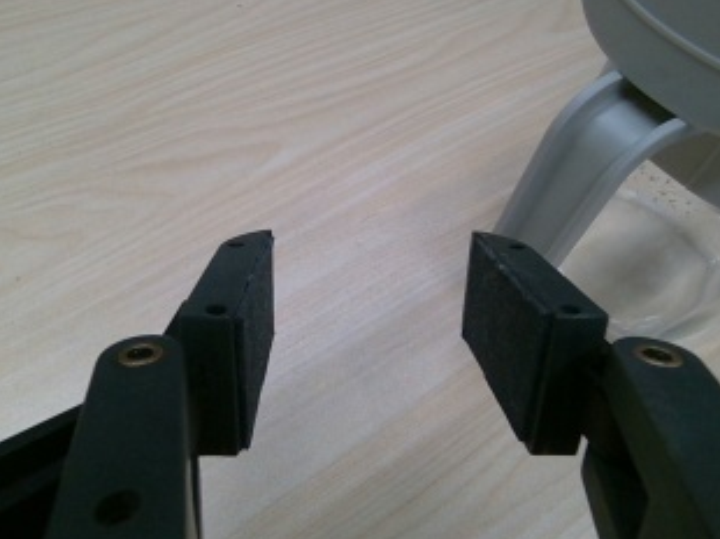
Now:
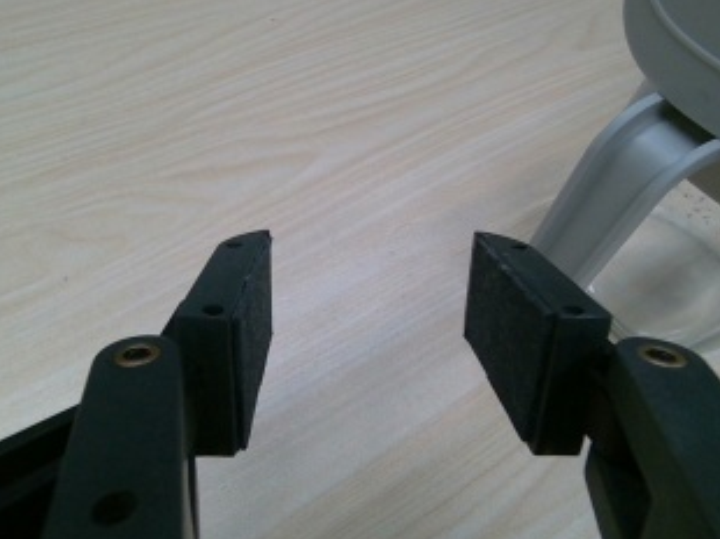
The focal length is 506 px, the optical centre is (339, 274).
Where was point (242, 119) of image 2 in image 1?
[206, 109]
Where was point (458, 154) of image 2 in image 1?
[428, 141]
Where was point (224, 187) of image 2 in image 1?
[185, 179]
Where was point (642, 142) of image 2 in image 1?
[603, 122]
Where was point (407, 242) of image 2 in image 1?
[375, 233]
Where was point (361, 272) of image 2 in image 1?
[326, 265]
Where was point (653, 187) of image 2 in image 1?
[615, 168]
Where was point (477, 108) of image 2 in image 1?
[448, 93]
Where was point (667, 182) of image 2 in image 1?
[629, 163]
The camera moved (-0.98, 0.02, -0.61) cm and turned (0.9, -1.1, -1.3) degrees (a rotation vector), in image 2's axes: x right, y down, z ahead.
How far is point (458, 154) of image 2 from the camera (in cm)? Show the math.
In image 1: (428, 141)
Lens distortion: small
With the camera's turn undone = (428, 141) rotated by (-0.9, 1.1, 1.3) degrees = (441, 151)
Shift in x = 441 - 458 = -17 px
Pixels from centre = 441 - 339 = 102 px
Depth = (focal length * move right - pixels from centre * move ahead) / shift = (506 * (-0.98) - 102 * (-0.61)) / (-17) = (-495.88 - (-62.22)) / (-17) = -433.66 / (-17) = 25.5 cm
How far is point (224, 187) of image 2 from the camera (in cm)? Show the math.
In image 1: (185, 179)
Lens distortion: small
With the camera's turn undone = (185, 179) rotated by (-0.9, 1.1, 1.3) degrees = (198, 184)
Shift in x = 198 - 224 = -26 px
Pixels from centre = 198 - 339 = -141 px
Depth = (focal length * move right - pixels from centre * move ahead) / shift = (506 * (-0.98) - (-141) * (-0.61)) / (-26) = (-495.88 - 86.01) / (-26) = -581.89 / (-26) = 22.4 cm
